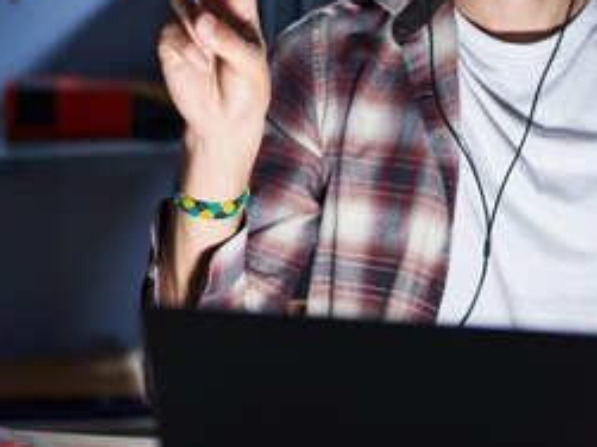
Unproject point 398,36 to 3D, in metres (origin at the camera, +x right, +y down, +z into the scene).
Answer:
(0.10, -0.19, 1.94)

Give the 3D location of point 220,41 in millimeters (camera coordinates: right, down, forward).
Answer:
(-66, -153, 1622)

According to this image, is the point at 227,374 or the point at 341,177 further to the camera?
the point at 341,177

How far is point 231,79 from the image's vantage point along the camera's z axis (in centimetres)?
166

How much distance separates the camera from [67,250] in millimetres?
3083

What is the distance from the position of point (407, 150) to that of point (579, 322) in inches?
9.3

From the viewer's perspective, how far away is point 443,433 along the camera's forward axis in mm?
1164

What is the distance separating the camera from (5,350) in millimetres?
3066

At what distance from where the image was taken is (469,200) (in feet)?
6.16

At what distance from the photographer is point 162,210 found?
5.78 ft

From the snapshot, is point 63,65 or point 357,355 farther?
point 63,65

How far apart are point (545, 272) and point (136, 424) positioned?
106 centimetres

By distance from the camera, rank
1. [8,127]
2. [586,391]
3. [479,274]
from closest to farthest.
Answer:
[586,391], [479,274], [8,127]

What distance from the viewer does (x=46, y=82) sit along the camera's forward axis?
285 centimetres

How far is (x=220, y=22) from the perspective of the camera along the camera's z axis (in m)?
1.64

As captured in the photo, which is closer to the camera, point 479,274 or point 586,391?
point 586,391

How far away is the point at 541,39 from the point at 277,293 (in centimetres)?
36

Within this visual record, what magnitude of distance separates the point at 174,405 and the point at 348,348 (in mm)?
122

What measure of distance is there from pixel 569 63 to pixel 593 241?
0.18m

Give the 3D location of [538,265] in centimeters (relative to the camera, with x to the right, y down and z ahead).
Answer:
(23, 4, 185)

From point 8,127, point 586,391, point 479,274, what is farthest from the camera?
point 8,127

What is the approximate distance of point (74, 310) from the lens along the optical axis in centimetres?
310

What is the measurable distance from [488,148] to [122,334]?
136cm
